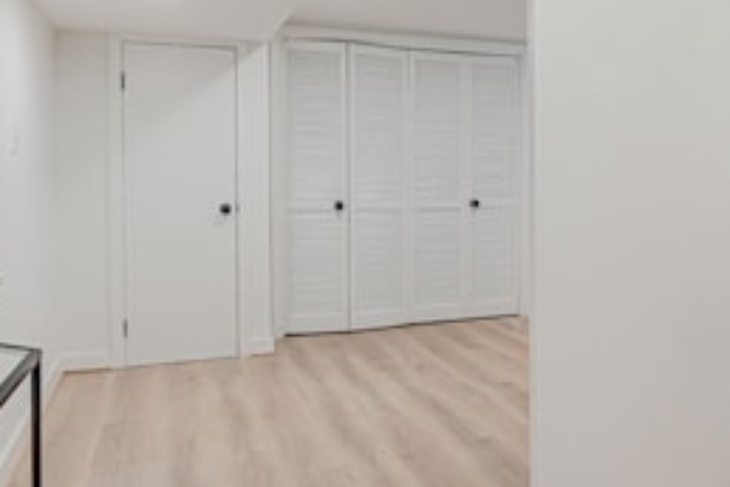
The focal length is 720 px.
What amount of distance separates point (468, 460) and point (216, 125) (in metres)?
2.65

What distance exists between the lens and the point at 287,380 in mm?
4166

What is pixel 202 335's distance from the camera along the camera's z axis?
4.69 m

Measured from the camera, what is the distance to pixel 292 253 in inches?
204

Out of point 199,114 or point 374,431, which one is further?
point 199,114

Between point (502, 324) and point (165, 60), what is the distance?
9.57 feet

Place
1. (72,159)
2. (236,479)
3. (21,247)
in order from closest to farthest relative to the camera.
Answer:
(236,479) → (21,247) → (72,159)

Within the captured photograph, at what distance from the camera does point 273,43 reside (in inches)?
191

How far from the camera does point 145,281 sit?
459 centimetres

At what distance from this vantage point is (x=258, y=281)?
15.6ft

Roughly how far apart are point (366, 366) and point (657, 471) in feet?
7.97

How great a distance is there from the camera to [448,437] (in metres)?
3.14

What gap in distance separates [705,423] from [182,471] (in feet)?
6.31

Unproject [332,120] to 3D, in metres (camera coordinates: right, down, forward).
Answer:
(-0.18, -0.87, 5.13)

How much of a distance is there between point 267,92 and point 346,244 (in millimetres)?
1226

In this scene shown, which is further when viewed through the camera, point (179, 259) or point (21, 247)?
point (179, 259)

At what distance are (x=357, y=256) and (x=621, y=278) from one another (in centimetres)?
335

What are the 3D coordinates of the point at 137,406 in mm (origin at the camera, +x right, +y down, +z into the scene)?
(-1043, 770, 3836)

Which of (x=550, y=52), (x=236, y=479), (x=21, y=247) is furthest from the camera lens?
(x=21, y=247)

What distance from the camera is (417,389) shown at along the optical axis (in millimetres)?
3878

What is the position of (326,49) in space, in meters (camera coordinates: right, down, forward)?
(-0.22, -1.36, 5.07)

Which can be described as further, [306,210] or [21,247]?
[306,210]

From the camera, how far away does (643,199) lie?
6.64 feet
